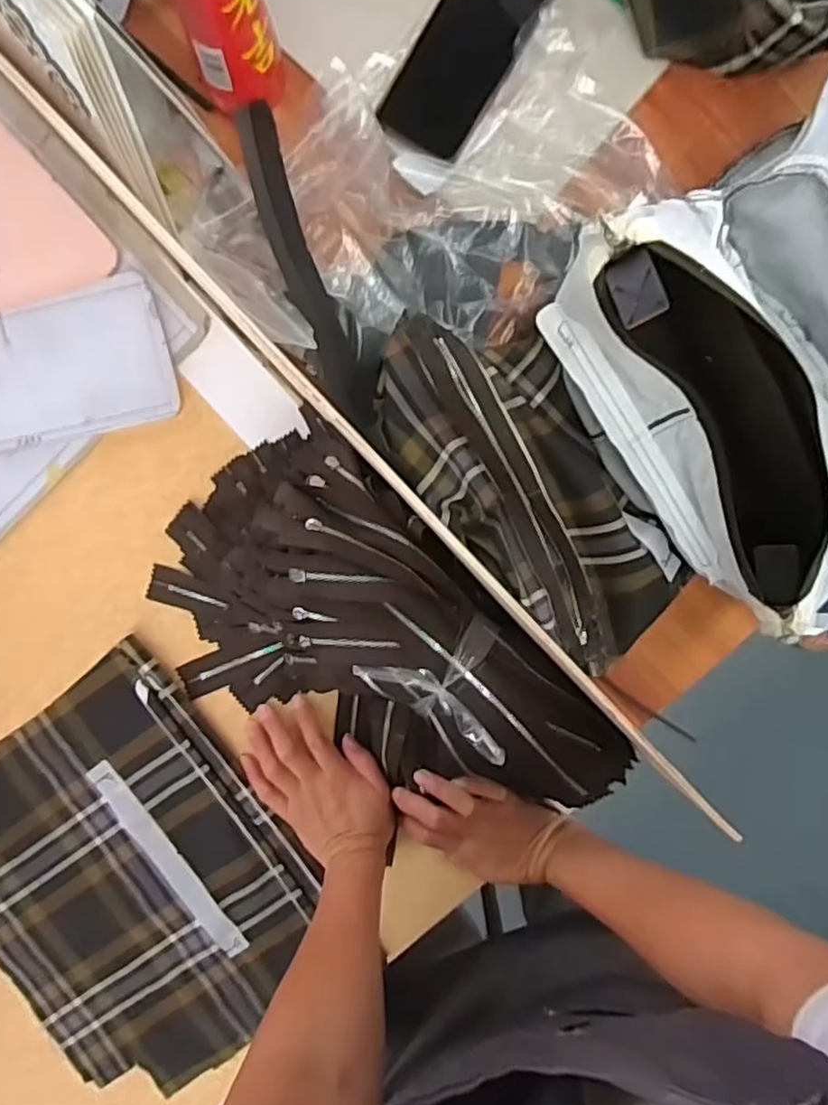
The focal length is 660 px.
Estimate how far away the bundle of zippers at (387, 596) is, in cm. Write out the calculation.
Edges: (238, 456), (573, 809)
Physical size ≈ 38.6 cm
Size in pixels = √((573 - 238)² + (809 - 456)²) = 487 px
Distance = focal length × physical size / size in pixels = 660 × 38.6 / 487 = 52.3 cm
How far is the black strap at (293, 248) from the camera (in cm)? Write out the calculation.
Edges: (245, 103), (373, 435)
Physical size ≈ 26.5 cm
Size in pixels = √((373 - 245)² + (435 - 103)²) = 356 px
Distance = focal length × physical size / size in pixels = 660 × 26.5 / 356 = 49.1 cm
